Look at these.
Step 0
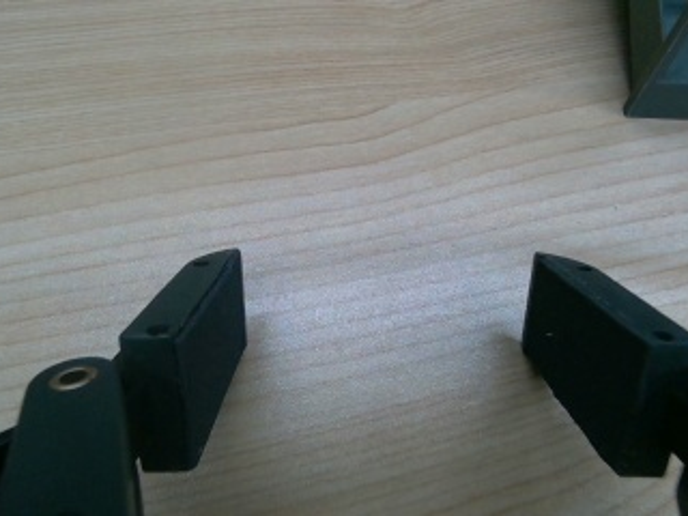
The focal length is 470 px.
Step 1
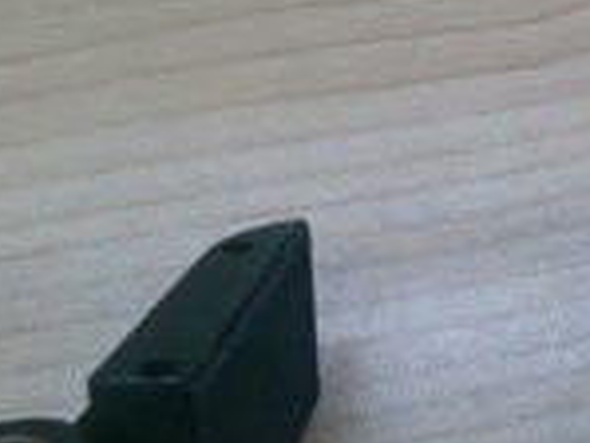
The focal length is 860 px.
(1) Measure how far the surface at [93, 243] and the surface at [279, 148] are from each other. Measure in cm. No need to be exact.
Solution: Roughly 3 centimetres
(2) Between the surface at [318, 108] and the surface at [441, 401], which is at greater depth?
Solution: The surface at [318, 108]
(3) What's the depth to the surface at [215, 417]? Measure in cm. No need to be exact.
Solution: Roughly 7 centimetres
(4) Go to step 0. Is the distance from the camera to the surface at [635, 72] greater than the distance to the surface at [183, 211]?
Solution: Yep
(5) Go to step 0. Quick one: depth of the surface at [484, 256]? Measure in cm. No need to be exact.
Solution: Roughly 12 centimetres
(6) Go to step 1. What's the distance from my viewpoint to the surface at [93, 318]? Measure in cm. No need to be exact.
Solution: Roughly 13 centimetres
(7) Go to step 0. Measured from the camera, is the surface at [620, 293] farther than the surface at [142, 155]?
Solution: Nope
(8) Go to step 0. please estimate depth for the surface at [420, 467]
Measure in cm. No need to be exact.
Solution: Roughly 10 centimetres
